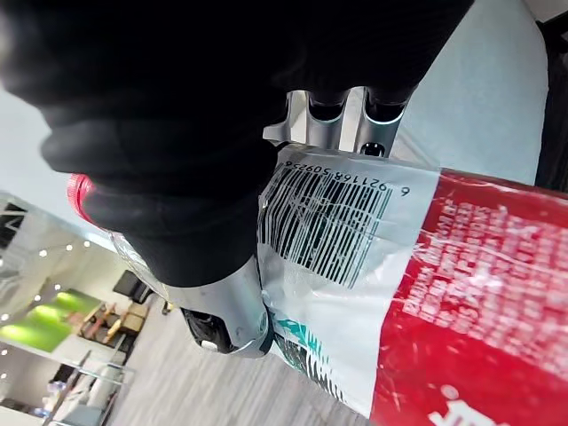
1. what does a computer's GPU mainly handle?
Graphics and parallel computation
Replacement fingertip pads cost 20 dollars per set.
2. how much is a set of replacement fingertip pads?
A set costs 20 dollars.
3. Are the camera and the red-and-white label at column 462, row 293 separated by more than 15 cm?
no
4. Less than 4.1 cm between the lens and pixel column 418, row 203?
no
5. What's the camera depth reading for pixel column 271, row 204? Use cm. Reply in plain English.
Its depth is about 8.3 cm.
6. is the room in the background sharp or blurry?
Blurry
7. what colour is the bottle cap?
Red
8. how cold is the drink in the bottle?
Can't tell from a photo
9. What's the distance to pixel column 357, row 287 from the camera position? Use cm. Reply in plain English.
6.9 cm.
